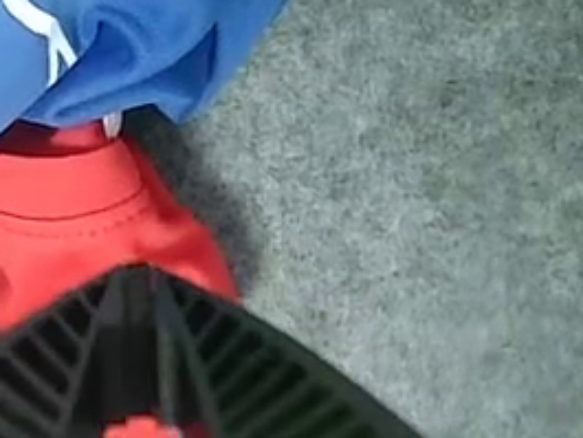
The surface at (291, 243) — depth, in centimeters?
Close to 27.2 cm.
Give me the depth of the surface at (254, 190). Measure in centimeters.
It's about 27.1 cm away.
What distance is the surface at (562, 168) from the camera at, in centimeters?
That's 26.8 cm.
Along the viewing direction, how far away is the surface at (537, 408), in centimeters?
The surface at (537, 408) sits about 27.4 cm away.
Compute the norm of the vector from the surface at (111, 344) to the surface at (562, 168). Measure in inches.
Around 7.0 in.
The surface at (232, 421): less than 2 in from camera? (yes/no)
No
